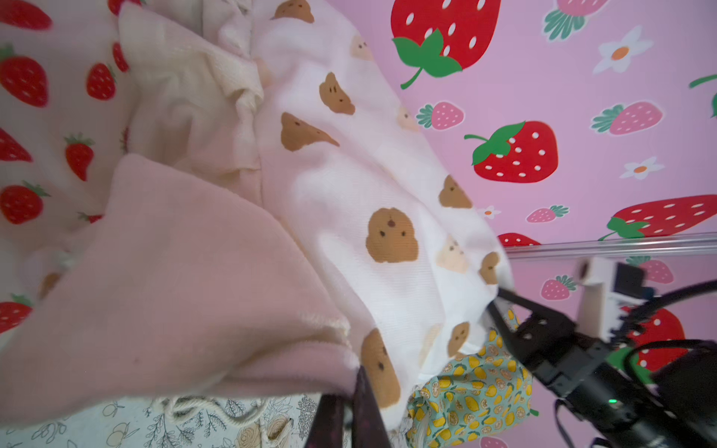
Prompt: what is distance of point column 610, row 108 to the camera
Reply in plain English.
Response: Point column 610, row 108 lies at roughly 0.445 m from the camera.

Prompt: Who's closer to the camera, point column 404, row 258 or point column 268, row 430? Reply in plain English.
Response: Between point column 404, row 258 and point column 268, row 430, the lens is nearest to point column 404, row 258.

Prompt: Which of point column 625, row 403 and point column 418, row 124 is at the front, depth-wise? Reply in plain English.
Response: Between point column 625, row 403 and point column 418, row 124, the one more in the foreground is point column 625, row 403.

